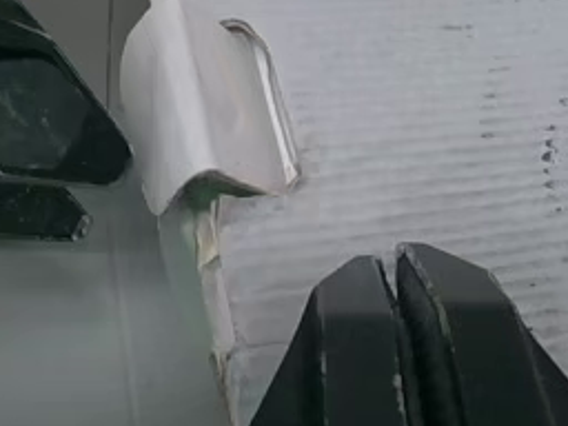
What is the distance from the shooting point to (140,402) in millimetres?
169

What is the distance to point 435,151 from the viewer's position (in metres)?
0.116

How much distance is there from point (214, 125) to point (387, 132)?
2.4cm

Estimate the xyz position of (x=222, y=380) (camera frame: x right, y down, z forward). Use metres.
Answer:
(-0.007, 0.019, 0.097)

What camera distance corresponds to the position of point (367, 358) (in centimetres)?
7.3

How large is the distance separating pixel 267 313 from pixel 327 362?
0.096 feet

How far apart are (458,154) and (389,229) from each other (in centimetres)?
1.6

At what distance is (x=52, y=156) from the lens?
11.3 centimetres

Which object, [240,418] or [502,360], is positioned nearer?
[502,360]

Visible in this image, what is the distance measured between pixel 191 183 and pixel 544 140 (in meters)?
0.049

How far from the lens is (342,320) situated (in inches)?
3.07

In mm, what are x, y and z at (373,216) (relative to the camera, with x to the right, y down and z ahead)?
(11, 1, 110)

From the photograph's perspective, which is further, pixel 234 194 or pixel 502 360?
pixel 234 194

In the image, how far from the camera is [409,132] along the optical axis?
0.117 meters

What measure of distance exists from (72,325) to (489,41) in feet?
0.328

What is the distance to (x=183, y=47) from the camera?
11.2cm

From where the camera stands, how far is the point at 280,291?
4.04 inches

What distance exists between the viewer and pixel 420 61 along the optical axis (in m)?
0.124

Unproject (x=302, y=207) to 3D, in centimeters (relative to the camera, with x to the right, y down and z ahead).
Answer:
(0.2, -0.1, 10.9)
